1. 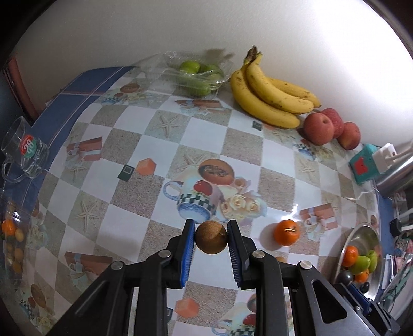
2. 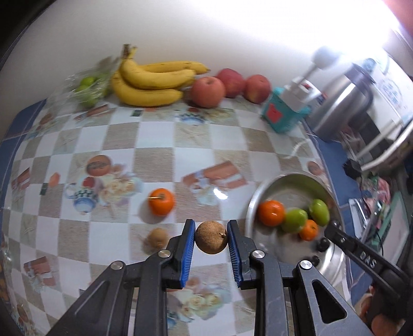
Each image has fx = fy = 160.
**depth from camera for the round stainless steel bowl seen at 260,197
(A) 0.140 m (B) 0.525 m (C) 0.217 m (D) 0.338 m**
(C) 0.217 m

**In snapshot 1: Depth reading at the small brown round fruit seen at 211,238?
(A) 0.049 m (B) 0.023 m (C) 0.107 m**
(C) 0.107 m

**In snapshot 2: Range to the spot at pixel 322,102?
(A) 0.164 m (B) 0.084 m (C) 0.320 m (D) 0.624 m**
(C) 0.320 m

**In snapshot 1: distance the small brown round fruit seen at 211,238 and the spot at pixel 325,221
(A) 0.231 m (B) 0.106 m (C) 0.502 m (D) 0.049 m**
(A) 0.231 m

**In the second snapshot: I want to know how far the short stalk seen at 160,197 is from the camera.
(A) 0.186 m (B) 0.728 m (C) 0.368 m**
(A) 0.186 m

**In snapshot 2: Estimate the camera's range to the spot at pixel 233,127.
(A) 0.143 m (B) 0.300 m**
(B) 0.300 m

